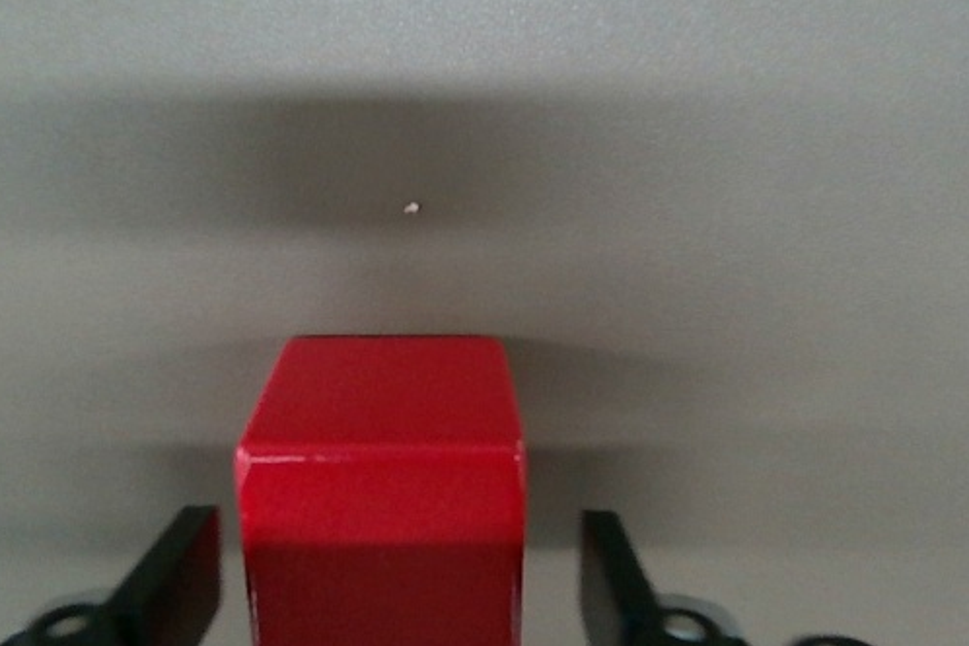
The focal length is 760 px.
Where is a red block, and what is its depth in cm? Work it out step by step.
Pixel: (378, 464)
Opposite edges: (240, 506), (524, 506)
Span in the image = 524 - 240 = 284 px
Actual span: about 4.9 cm
Distance from the camera = focal length * actual span / span in the image = 760 * 4.9 / 284 = 13.1 cm
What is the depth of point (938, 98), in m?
0.16
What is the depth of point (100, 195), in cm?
15.8
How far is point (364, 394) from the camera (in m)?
0.14
